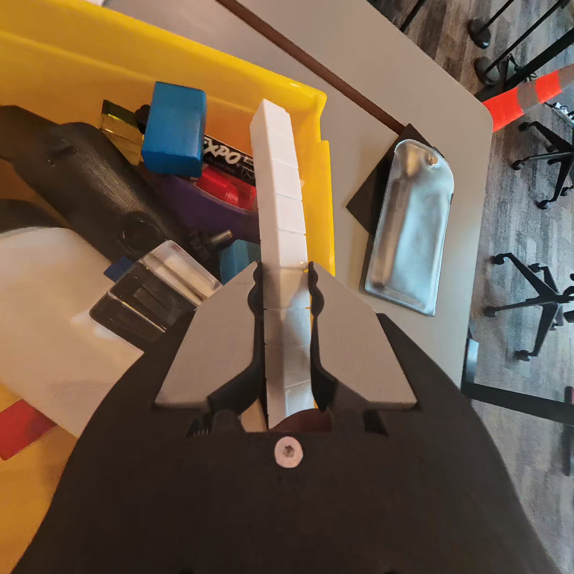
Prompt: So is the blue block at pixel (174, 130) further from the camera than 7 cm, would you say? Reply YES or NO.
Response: YES

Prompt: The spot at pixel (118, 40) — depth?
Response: 12.9 cm

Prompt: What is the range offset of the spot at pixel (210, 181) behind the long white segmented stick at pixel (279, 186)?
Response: 2.3 cm

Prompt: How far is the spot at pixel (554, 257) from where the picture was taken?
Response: 185.7 cm

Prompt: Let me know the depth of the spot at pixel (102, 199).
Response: 12.2 cm

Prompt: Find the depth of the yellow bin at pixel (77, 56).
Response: 13.4 cm

